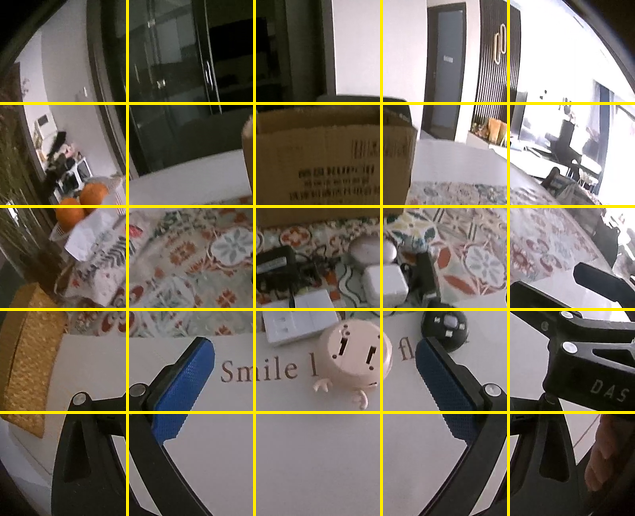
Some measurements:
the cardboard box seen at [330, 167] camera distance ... 291 mm
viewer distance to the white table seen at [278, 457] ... 171 mm
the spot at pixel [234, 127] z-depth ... 640 mm
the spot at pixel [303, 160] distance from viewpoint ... 279 mm
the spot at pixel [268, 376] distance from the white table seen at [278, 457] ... 83 mm
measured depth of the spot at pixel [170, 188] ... 521 mm
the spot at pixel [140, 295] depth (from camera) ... 299 mm
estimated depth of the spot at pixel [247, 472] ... 159 mm
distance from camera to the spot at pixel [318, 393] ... 211 mm
